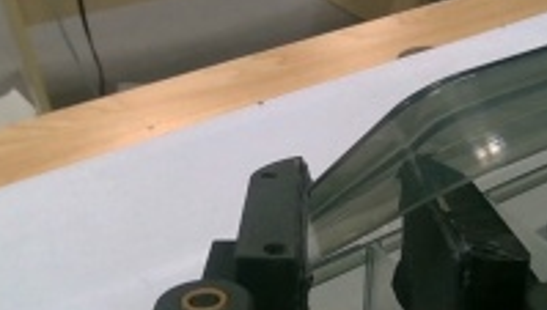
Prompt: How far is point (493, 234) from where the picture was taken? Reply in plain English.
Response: 7.9cm, roughly.

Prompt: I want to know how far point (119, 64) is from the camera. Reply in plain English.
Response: It's 200.9cm away.

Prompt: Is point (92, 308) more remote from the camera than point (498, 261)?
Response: yep

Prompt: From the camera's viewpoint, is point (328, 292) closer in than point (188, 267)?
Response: yep

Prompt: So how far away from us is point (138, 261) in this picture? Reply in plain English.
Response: It's 25.5cm away.

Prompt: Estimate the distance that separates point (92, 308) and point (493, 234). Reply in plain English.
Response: I'd say 19.3cm.

